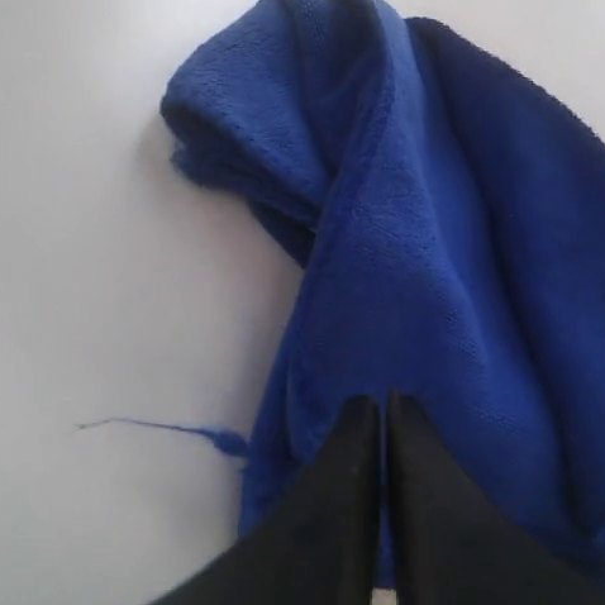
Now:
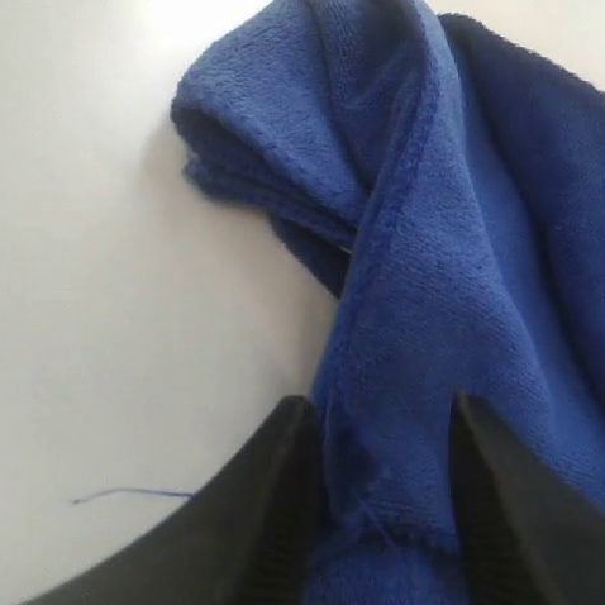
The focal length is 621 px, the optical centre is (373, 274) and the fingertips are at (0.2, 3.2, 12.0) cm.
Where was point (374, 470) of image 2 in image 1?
[329, 415]
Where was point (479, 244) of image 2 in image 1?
[426, 228]
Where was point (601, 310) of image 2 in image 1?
[540, 284]
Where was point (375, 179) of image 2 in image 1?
[338, 168]
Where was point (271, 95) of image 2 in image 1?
[250, 92]
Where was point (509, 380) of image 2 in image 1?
[450, 344]
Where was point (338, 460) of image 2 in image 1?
[298, 408]
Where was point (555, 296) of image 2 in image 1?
[502, 273]
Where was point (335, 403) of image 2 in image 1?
[296, 358]
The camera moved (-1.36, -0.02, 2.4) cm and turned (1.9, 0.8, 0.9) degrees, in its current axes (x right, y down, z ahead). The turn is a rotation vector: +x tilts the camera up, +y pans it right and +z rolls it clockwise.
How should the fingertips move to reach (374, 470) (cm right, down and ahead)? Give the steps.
Same point in image 1: (329, 415)
Lens distortion: small
With the camera's turn undone = (329, 415) rotated by (-1.9, -0.8, -0.9) degrees = (322, 438)
Disparity in x = 322 - 374 = -52 px
Pixels from centre = 322 - 373 = -51 px
Depth = (focal length × move right - pixels from centre × move ahead) / disparity = (621 × (-1.36) - (-51) × 2.4) / (-52) = (-844.56 - (-122.4)) / (-52) = -722.16 / (-52) = 13.9 cm
Right of the camera = (x - centre x) × depth / focal length = (374 - 373) × 13.9 / 621 = 0.0 cm
Down from the camera = (y - centre y) × depth / focal length = (470 - 274) × 13.9 / 621 = 4.4 cm
From the fingertips = (right, down, depth) - fingertips = (0.0, 4.4, 13.9) - (0.2, 3.2, 12.0) = (-0.2, 1.2, 1.9) cm
Between the fingers? maybe
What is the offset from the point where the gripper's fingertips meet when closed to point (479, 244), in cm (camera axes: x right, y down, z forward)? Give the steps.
Same point in image 1: (426, 228)
Lens distortion: small
With the camera's turn undone = (426, 228) rotated by (-1.9, -0.8, -0.9) degrees = (417, 248)
Disparity in x = 417 - 479 = -62 px
Pixels from centre = 417 - 373 = 44 px
Depth = (focal length × move right - pixels from centre × move ahead) / disparity = (621 × (-1.36) - 44 × 2.4) / (-62) = (-844.56 - 105.6) / (-62) = -950.16 / (-62) = 15.3 cm
Right of the camera = (x - centre x) × depth / focal length = (479 - 373) × 15.3 / 621 = 2.6 cm
Down from the camera = (y - centre y) × depth / focal length = (244 - 274) × 15.3 / 621 = -0.7 cm
From the fingertips = (right, down, depth) - fingertips = (2.6, -0.7, 15.3) - (0.2, 3.2, 12.0) = (2.4, -3.9, 3.3) cm
Between the fingers? no
